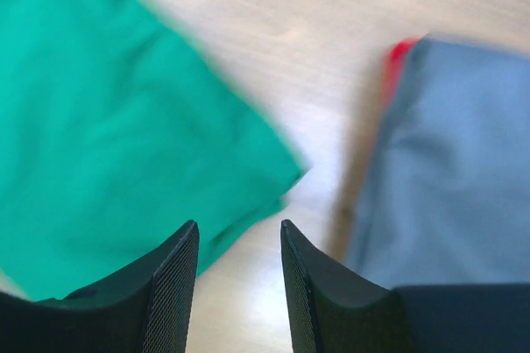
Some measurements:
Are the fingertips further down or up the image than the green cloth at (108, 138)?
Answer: In the image, the fingertips appear further down.
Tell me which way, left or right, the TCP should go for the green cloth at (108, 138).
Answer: Aligning the TCP with the green cloth at (108, 138) requires a shift to the left.
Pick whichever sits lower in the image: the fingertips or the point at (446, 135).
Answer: In the image, the fingertips appear lower than the point at (446, 135).
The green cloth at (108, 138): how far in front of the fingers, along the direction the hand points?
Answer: Along where the gripper points, the separation between its tips and the green cloth at (108, 138) is 94 mm.
